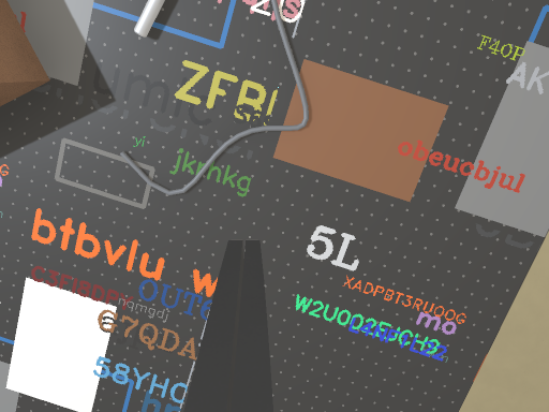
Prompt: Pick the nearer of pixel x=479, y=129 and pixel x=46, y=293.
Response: pixel x=479, y=129

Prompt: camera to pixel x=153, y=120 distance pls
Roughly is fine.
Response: 39 centimeters

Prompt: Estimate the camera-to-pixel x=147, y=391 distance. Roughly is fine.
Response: 45 centimeters

